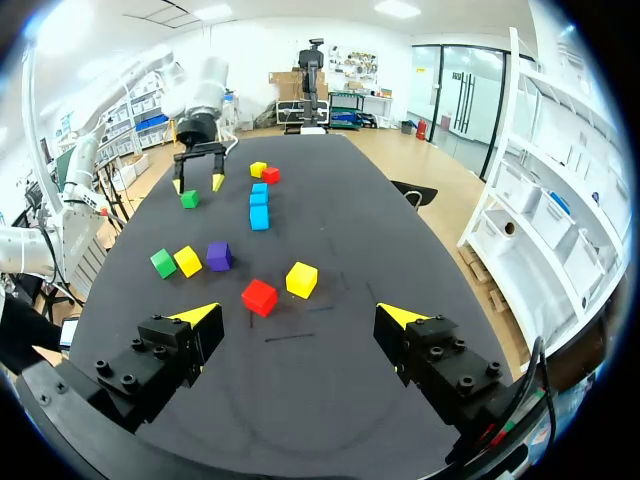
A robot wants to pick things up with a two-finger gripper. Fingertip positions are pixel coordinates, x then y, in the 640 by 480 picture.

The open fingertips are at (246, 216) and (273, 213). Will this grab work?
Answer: Yes

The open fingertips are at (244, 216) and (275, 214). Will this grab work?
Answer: Yes

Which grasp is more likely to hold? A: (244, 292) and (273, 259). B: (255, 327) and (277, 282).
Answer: B

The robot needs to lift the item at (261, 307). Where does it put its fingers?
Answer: [[238, 318], [281, 285]]

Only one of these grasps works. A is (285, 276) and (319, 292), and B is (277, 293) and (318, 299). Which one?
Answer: A

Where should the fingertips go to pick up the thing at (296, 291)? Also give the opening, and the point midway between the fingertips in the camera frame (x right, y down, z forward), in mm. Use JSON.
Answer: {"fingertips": [[281, 282], [323, 285]], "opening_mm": 56, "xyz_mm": [-6, 68, 275]}

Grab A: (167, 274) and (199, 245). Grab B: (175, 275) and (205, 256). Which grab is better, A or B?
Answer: B

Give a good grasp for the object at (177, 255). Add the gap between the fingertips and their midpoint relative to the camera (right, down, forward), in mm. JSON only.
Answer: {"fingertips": [[176, 280], [202, 252]], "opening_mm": 64, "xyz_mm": [-181, 52, 291]}

